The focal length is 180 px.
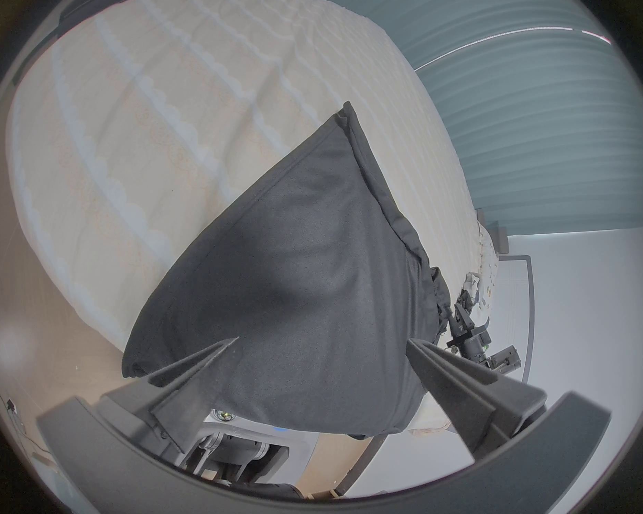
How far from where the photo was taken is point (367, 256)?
23.8 centimetres

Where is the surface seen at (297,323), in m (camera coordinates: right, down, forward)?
(-0.023, 0.065, 0.170)

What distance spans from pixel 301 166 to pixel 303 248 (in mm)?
89

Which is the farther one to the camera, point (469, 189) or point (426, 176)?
point (469, 189)

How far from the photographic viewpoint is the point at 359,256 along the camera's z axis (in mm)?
227

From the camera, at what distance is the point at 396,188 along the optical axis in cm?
30.0

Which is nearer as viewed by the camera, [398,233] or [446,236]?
[398,233]

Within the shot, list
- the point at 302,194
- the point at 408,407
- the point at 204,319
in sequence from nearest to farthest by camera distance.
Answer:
1. the point at 204,319
2. the point at 302,194
3. the point at 408,407

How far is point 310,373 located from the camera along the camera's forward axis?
6.93 inches

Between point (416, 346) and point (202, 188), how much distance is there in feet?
0.595

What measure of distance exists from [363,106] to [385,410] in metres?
0.579

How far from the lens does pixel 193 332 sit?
0.373ft

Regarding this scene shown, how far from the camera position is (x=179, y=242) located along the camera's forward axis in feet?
0.368

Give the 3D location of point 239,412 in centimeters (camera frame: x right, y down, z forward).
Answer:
(-8.0, 15.2, 13.0)

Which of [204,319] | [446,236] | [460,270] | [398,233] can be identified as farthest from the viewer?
[460,270]

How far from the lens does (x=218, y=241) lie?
5.11 inches

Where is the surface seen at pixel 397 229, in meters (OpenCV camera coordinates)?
(0.127, -0.046, 0.285)

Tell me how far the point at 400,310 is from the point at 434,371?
0.251 m

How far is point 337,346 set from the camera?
0.657 feet

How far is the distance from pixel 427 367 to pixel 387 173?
0.300 m

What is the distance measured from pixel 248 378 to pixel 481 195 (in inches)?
77.71

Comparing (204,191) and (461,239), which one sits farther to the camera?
(461,239)

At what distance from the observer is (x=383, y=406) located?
0.269m
